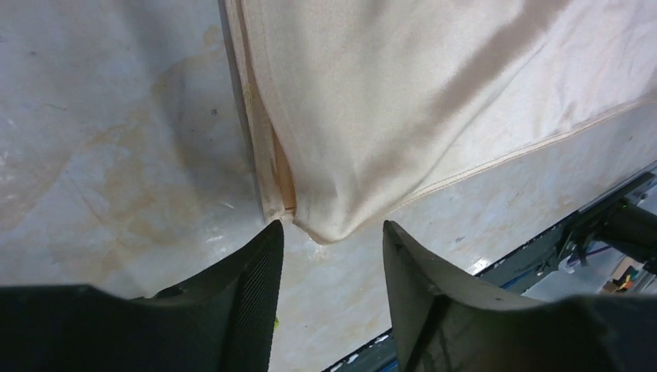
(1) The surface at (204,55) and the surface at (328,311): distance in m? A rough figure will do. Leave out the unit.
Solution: 0.18
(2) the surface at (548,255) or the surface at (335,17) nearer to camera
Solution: surface at (335,17)
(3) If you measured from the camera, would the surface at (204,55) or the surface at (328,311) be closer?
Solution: surface at (204,55)
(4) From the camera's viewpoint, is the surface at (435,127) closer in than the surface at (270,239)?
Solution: nope
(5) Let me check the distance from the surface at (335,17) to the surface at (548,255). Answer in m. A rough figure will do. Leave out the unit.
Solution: 0.44
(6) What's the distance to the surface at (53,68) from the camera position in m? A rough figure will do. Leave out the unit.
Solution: 0.09
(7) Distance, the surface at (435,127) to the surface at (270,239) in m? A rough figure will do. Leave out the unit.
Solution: 0.12
